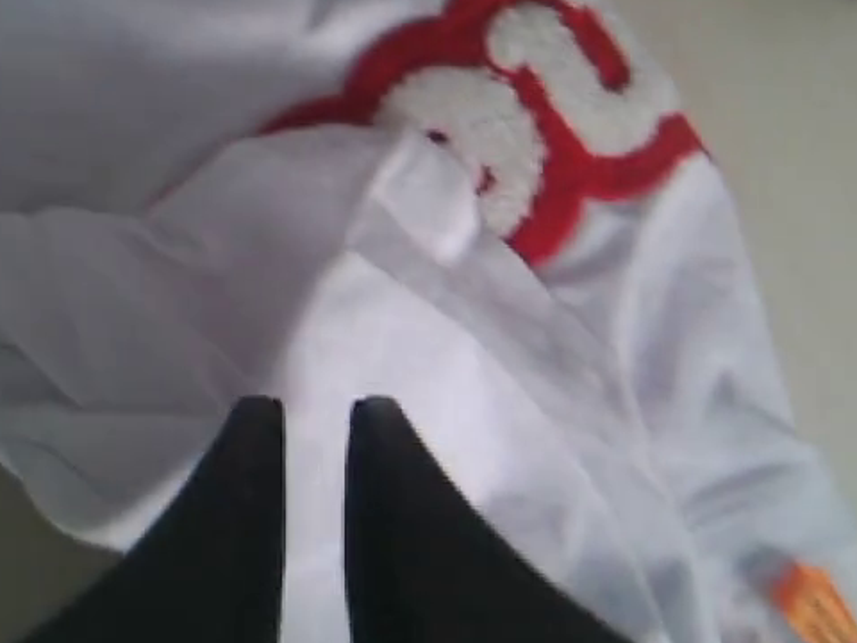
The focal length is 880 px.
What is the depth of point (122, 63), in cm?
21.7
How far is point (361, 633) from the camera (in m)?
0.102
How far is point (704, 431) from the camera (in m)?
0.234
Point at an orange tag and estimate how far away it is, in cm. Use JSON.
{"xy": [816, 609], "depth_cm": 24.0}
